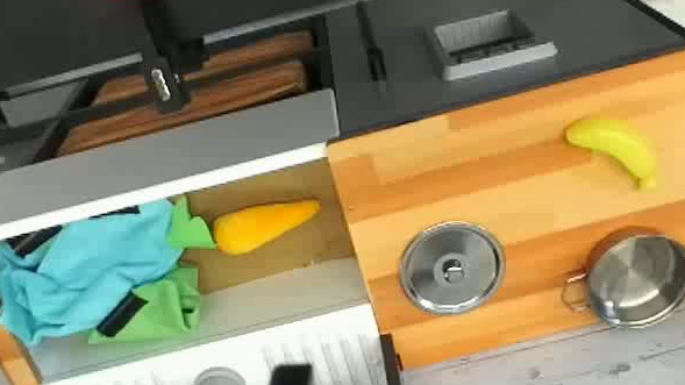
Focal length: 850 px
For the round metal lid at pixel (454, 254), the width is 99 mm.
